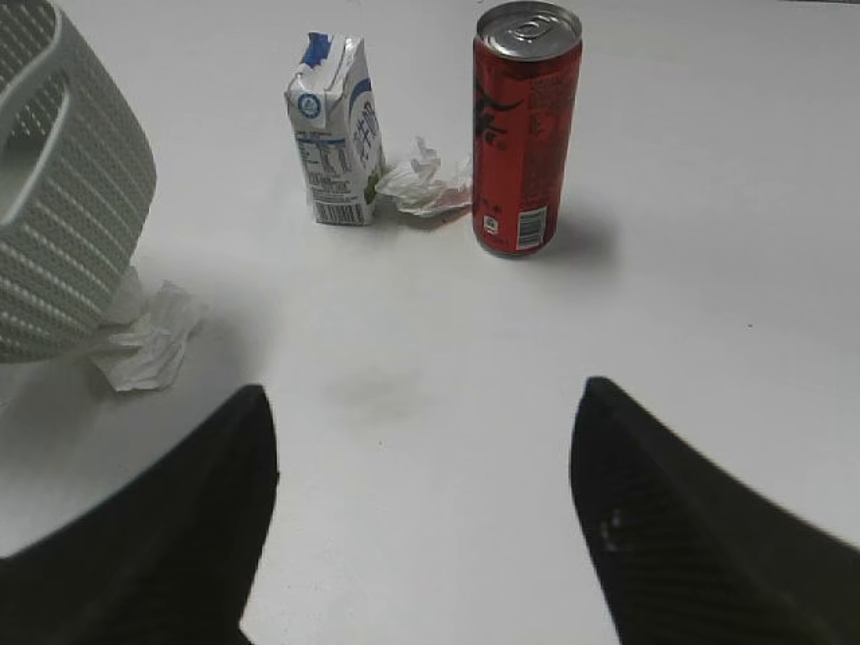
Q1. How far past the fingertips, in the pointing direction, is the cola seen at x=527, y=126 in centimeters? A rough figure will do. Number only.
A1. 25

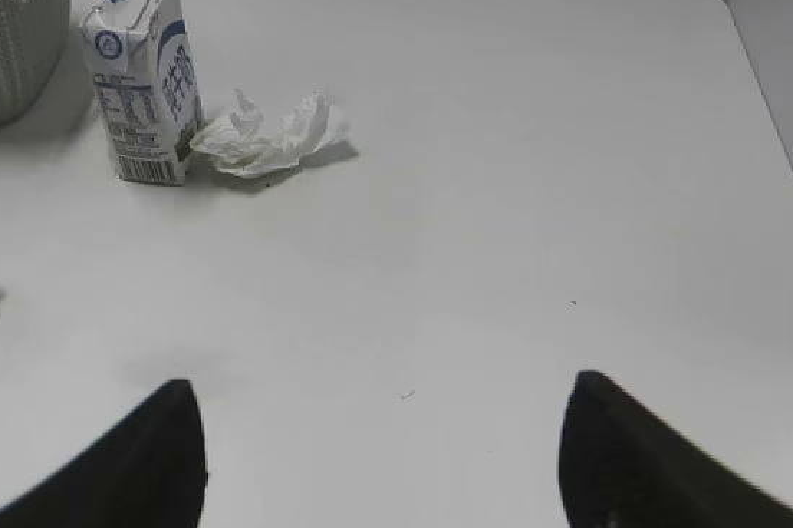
Q2. How far past the fingertips, in the pointing direction, is the carton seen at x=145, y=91 in centimeters? A rough figure will do. Number only.
A2. 29

